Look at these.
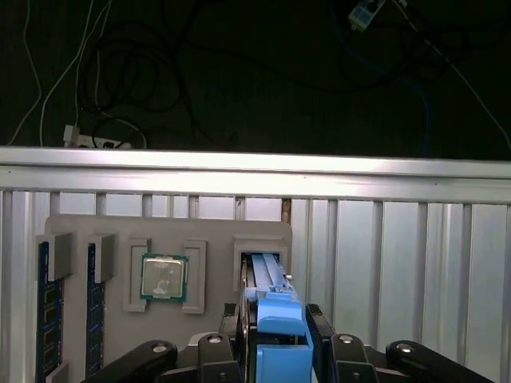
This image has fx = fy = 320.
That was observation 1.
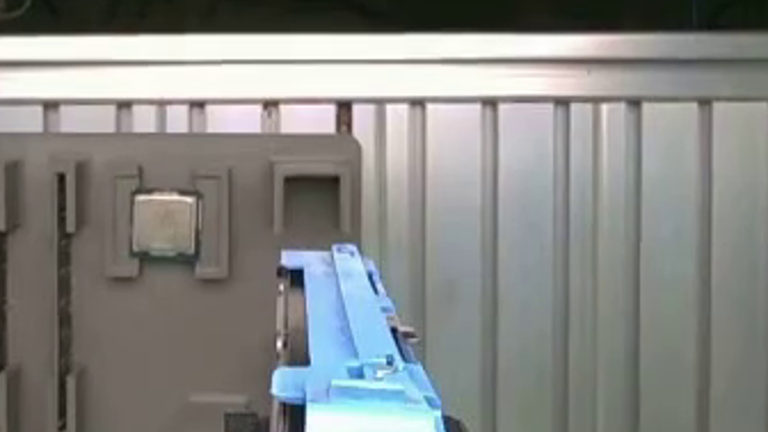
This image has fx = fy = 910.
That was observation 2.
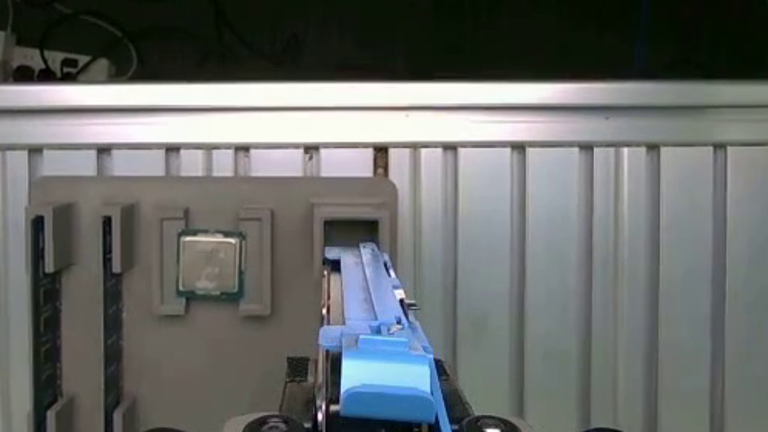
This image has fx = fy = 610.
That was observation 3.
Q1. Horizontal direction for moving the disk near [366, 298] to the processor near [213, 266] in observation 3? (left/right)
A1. Left.

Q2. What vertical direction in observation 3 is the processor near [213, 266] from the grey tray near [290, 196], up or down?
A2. Down.

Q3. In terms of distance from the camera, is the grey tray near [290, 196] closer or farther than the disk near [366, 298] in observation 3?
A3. Farther.

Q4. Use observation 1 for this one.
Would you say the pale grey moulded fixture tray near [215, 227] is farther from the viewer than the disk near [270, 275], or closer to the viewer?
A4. Farther.

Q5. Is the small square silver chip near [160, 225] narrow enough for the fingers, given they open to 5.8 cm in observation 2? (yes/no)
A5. Yes.

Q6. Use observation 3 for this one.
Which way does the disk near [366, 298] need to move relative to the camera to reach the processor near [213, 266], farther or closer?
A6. Farther.

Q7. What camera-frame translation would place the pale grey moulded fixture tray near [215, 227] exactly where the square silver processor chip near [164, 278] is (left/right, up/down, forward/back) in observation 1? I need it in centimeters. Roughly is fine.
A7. Left: 4 cm, then down: 4 cm, then back: 1 cm.

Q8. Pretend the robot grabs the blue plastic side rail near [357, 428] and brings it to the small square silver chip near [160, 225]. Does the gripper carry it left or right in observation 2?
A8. Left.

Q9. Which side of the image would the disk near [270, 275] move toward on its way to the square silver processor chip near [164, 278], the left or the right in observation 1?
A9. Left.

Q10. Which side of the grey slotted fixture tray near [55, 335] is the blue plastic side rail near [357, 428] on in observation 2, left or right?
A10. Right.

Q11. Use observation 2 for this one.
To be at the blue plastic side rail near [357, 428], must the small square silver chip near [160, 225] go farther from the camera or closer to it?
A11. Closer.

